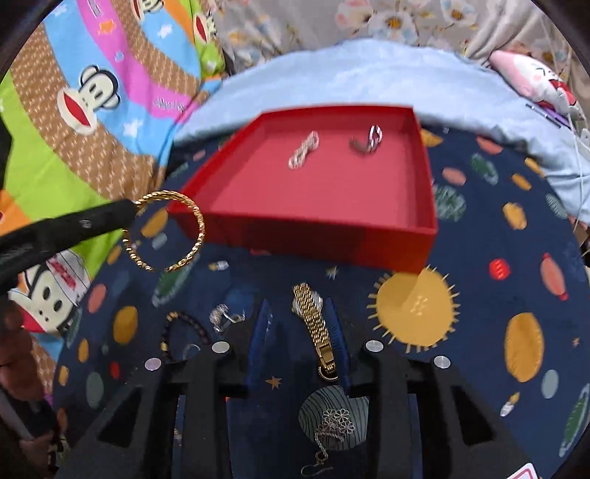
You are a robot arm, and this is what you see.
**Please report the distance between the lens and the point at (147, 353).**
About 0.170 m.

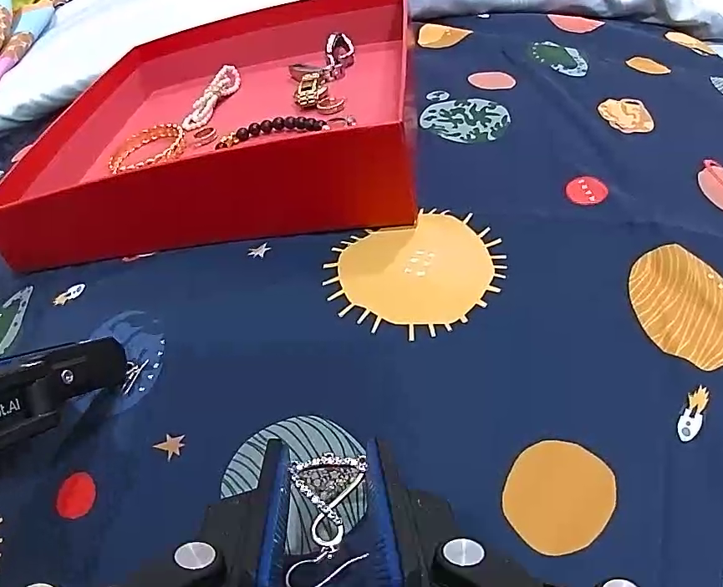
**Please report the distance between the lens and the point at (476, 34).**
About 0.354 m.

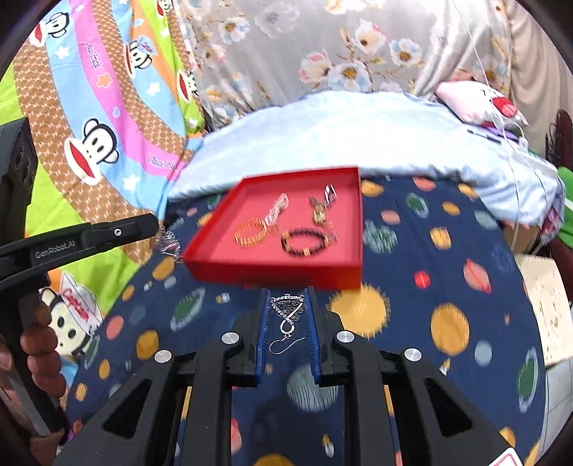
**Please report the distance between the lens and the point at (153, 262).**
About 0.392 m.

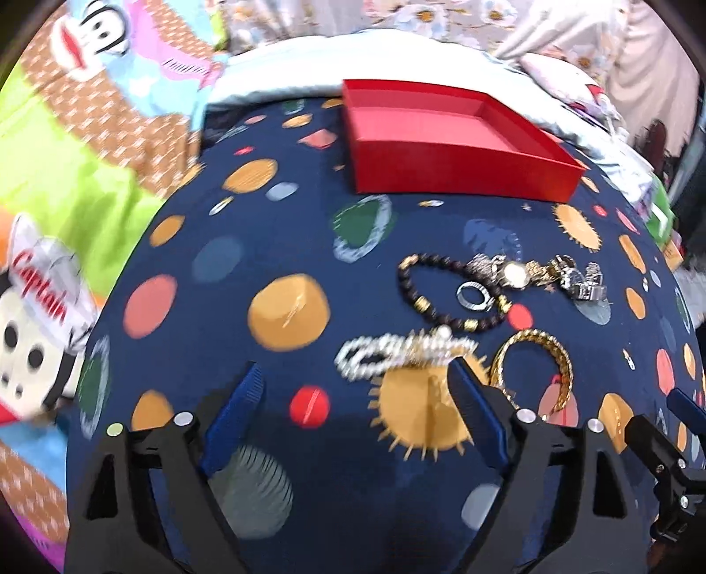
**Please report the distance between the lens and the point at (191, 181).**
About 0.241 m.

